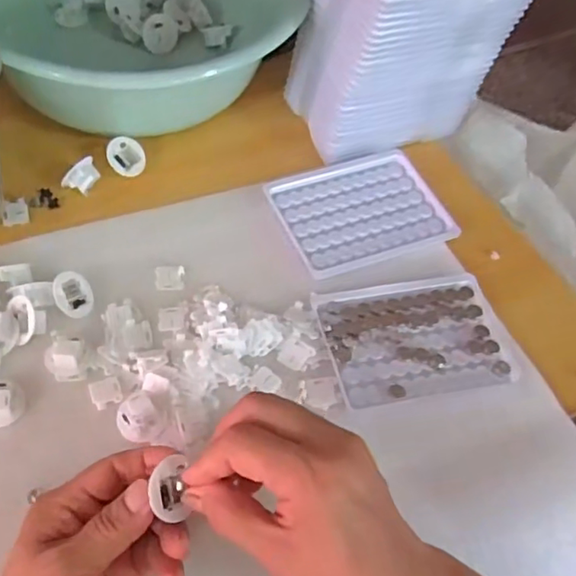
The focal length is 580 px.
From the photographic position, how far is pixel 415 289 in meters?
0.458

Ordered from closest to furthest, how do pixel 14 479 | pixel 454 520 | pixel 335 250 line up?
pixel 14 479
pixel 454 520
pixel 335 250

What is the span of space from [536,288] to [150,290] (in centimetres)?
30.5

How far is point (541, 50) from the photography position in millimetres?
2004

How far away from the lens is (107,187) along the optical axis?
1.556 ft

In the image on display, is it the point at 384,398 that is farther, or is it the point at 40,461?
the point at 384,398

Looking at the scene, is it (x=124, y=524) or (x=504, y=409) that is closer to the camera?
(x=124, y=524)

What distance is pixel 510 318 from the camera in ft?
1.648

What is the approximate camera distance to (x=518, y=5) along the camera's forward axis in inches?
19.43

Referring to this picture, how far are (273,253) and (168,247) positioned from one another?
8.1 cm

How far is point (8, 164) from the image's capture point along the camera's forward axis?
463 mm

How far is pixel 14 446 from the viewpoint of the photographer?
33.9cm

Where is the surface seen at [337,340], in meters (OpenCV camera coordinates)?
(0.032, 0.039, 0.418)

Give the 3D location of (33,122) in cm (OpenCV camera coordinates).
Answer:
(-21.6, -13.9, 48.7)

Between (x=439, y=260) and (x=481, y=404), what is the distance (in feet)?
0.418

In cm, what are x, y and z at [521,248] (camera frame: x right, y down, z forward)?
(18.1, -2.7, 51.5)

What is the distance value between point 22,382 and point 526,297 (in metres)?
0.391

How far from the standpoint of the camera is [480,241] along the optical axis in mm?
523

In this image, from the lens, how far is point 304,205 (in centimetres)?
48.8

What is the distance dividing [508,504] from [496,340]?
116mm

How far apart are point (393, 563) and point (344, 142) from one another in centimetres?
36.9

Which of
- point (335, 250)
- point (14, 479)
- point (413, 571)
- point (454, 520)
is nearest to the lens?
point (413, 571)

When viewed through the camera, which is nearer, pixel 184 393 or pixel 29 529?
pixel 29 529
